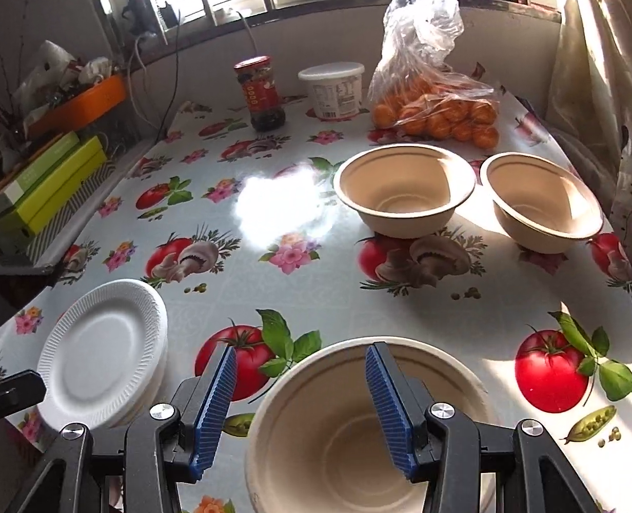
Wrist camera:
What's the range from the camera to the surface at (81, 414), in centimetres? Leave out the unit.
18.7
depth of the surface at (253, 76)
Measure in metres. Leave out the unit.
0.473
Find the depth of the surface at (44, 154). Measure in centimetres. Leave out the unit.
46.7
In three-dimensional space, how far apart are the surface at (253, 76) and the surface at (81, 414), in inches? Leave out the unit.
21.2
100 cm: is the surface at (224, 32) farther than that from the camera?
No.
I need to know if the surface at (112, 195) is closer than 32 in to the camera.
Yes.
